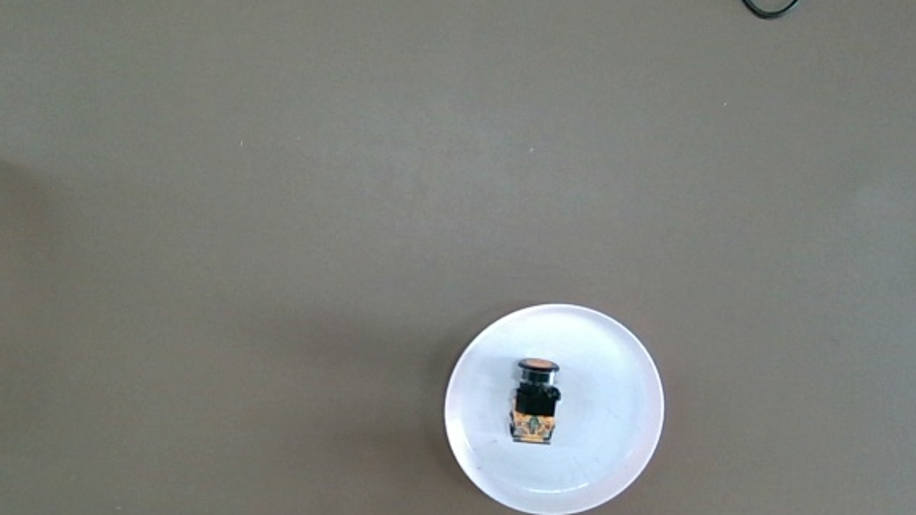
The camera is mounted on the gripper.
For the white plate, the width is 18.6 cm.
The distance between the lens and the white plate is 53.3 cm.
